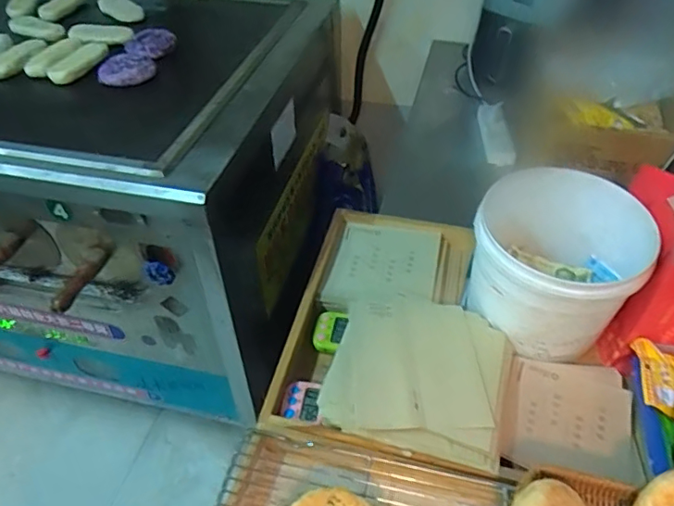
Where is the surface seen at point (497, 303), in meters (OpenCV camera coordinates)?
(0.209, 0.066, 0.675)

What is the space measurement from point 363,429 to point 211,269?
18.11 inches

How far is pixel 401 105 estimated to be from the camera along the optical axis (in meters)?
1.677

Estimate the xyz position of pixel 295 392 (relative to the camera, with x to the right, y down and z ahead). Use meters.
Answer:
(-0.053, 0.180, 0.669)

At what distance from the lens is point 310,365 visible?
28.73 inches

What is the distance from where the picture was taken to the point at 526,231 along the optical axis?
0.784m

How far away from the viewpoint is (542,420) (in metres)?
0.641

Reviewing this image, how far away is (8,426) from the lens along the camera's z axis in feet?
4.982

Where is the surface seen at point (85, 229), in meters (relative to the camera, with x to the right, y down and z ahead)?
(-0.490, -0.046, 1.010)

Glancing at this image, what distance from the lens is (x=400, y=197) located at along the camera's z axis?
110.3 centimetres

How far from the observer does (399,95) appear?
1650mm

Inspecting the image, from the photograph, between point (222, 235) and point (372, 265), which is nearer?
point (372, 265)

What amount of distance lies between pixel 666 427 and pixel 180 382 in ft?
3.360

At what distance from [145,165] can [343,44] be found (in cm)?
82.5

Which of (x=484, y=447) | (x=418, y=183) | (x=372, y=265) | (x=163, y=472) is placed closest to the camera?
(x=484, y=447)

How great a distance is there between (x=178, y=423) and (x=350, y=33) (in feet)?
3.906

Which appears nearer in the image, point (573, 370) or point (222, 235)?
point (573, 370)

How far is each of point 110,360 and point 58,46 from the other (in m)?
0.763

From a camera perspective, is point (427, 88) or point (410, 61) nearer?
point (427, 88)

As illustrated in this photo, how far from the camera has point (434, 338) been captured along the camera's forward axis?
0.680m

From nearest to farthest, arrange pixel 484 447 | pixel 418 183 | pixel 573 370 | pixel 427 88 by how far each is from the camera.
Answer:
pixel 484 447
pixel 573 370
pixel 418 183
pixel 427 88

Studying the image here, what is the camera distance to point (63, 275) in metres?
1.122

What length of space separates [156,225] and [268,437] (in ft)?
1.496
